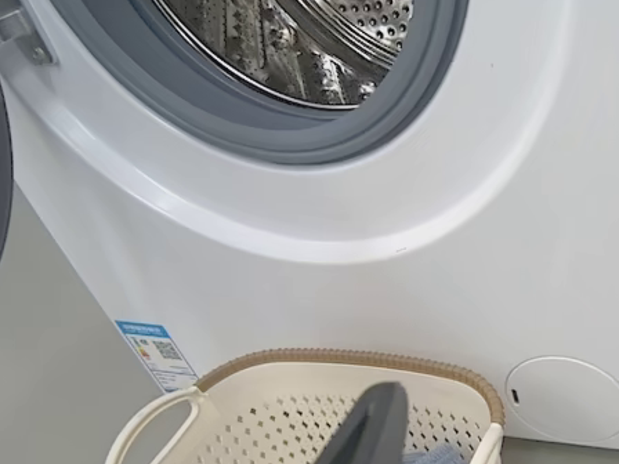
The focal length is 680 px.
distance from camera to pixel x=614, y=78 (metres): 0.352
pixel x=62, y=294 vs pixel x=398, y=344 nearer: pixel x=398, y=344
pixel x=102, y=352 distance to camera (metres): 0.970
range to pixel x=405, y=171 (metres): 0.487
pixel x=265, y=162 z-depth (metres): 0.556
